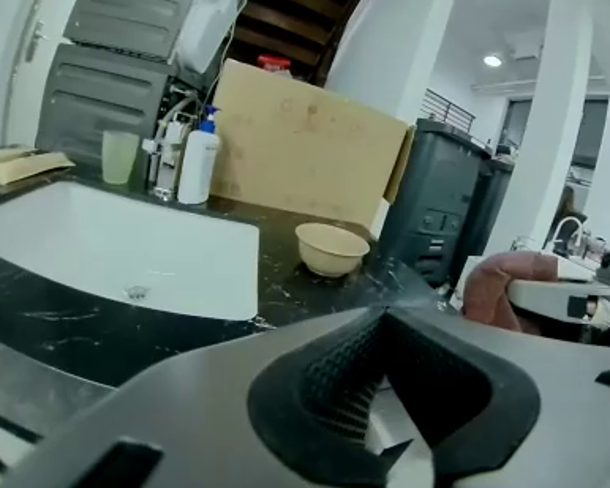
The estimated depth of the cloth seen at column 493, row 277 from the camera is nineteen centimetres.
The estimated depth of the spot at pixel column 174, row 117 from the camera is forty-five centimetres.
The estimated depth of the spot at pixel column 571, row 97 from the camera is fifty-six centimetres.
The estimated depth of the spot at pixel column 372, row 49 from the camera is one hundred eight centimetres.
